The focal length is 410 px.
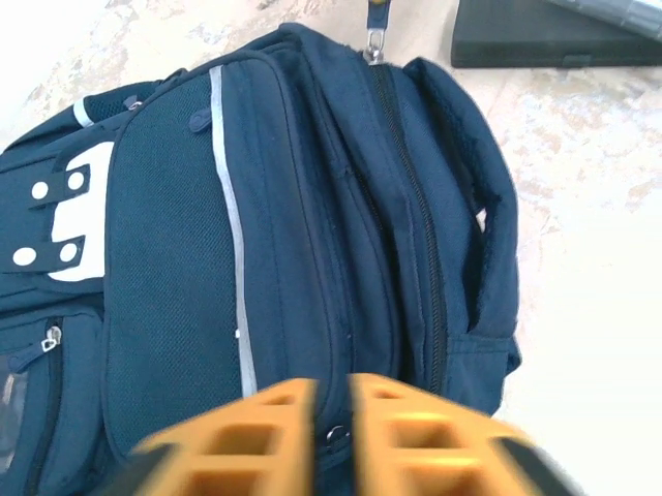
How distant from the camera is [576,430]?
22.5cm

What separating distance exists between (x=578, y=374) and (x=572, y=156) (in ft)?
0.517

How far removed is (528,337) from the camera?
25.2 cm

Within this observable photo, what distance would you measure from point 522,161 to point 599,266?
0.307 feet

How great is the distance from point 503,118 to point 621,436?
234 mm

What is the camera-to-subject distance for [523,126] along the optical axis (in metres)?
0.317

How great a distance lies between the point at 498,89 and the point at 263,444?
35.1cm

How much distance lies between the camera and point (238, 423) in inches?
2.80

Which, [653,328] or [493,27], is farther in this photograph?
[493,27]

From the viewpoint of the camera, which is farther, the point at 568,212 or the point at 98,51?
the point at 98,51

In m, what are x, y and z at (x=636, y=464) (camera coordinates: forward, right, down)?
(0.212, 0.163, 0.114)

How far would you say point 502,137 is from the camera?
31.8 centimetres

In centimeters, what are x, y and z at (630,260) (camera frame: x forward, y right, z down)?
(25.6, 19.3, 0.8)

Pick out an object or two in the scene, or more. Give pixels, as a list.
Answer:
- backpack (310, 227)

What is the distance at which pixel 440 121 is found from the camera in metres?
0.183

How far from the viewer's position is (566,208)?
0.922 feet

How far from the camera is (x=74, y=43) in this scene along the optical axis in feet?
1.795

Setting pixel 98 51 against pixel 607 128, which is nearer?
pixel 607 128
